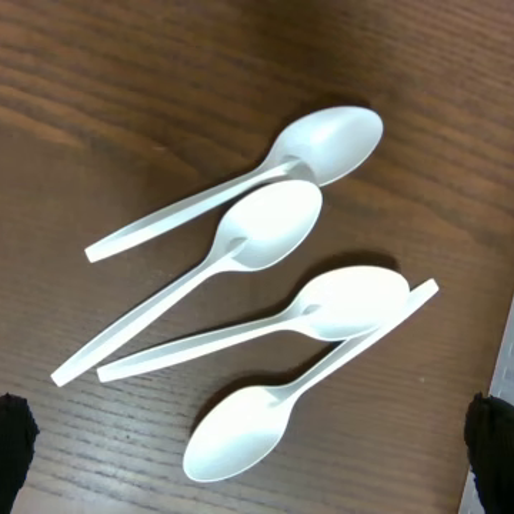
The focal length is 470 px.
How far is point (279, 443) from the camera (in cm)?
25.4
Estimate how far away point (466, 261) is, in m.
0.267
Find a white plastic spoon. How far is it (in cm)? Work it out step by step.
Position in the image: (267, 222)
Opposite edges: (71, 355), (319, 190)
Size in pixels = √((319 - 71)² + (355 - 190)²) = 298 px
Real size ≈ 15.6 cm
Distance from the camera = focal length × real size / size in pixels = 470 × 15.6 / 298 = 24.6 cm
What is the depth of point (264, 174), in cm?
24.6
